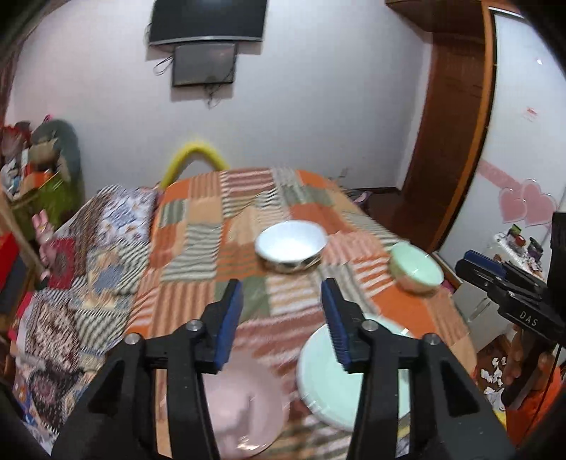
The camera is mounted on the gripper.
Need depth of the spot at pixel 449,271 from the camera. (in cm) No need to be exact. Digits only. 119
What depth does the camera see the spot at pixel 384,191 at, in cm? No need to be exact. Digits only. 230
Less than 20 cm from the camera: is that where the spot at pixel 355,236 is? No.
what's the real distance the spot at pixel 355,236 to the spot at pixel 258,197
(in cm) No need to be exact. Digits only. 36
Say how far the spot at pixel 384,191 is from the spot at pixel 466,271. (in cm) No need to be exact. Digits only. 243
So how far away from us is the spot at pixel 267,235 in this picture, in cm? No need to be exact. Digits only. 49
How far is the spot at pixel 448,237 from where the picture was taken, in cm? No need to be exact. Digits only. 122
